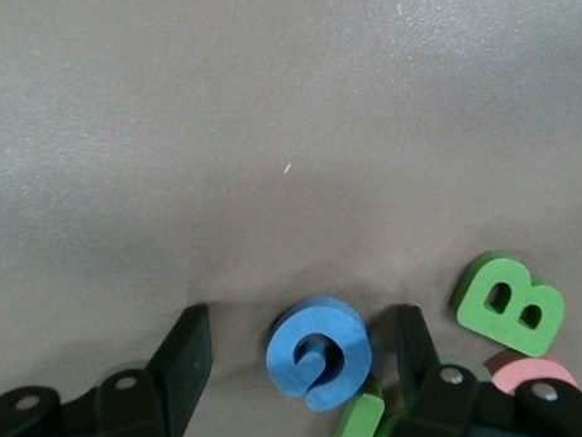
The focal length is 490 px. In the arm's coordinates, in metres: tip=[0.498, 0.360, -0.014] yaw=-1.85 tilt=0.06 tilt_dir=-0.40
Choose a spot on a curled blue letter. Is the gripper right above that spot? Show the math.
Curled blue letter: at (321, 351)
Spot straight below the gripper: (303, 327)
Gap right in the image: about 0.006 m
Gap up in the image: about -0.003 m
Image right, in the arm's axes = (cos(yaw), sin(yaw)) = (cos(-1.85), sin(-1.85)) = (-0.276, -0.961)
Image up, in the arm's axes = (-sin(yaw), cos(yaw)) = (0.961, -0.276)
Move = gap right * image right + gap up * image up = 0.006 * (-0.276, -0.961) + (-0.003) * (0.961, -0.276) = (-0.005, -0.005) m
New position = tip + move = (0.498, 0.360) + (-0.005, -0.005) = (0.493, 0.355) m
Distance to move = sqrt((-0.005)^2 + (-0.005)^2) = 0.007 m
Lined up (within 0.02 m)? 0.007 < 0.02, so yes
